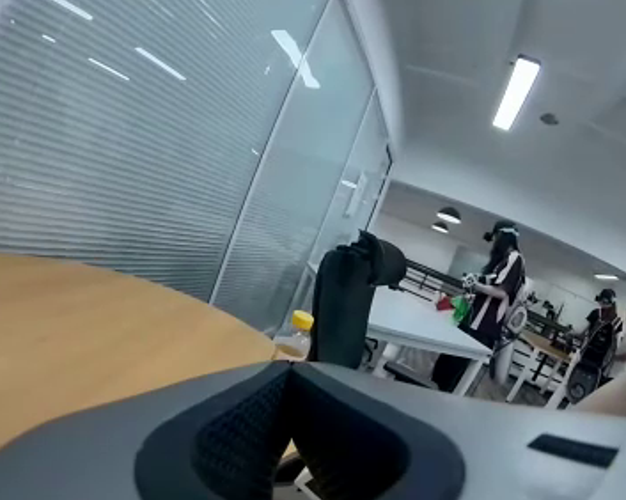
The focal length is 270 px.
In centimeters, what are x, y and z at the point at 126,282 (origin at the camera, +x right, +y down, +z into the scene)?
(-49.9, 9.5, 62.7)

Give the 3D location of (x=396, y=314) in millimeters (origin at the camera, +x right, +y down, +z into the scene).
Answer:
(444, 346, 1395)

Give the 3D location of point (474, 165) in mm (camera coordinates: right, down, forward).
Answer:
(2431, -1229, 3615)

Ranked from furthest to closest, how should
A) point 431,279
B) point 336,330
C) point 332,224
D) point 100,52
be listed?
point 431,279 > point 332,224 > point 336,330 > point 100,52

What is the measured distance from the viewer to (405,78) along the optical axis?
108.20 inches

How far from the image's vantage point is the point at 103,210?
660 mm

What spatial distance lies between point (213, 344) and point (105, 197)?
54.3cm

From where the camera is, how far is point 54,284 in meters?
0.448

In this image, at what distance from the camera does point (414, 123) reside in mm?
3774

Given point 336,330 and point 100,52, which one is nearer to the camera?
point 100,52

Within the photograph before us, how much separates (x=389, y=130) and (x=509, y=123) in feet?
4.398

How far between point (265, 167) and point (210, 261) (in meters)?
0.529

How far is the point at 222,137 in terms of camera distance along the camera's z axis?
960mm

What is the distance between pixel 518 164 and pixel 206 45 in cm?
444.7

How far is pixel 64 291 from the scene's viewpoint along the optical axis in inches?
17.65

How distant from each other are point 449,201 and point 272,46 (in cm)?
368.7

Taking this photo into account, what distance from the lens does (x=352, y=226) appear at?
3114mm

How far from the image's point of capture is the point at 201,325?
1.992 ft

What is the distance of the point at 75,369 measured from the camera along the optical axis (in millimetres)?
302

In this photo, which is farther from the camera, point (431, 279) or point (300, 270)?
point (431, 279)

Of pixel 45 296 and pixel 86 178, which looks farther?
pixel 86 178

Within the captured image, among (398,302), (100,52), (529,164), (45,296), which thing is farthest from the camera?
(529,164)

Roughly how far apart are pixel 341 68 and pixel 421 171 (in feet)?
8.906
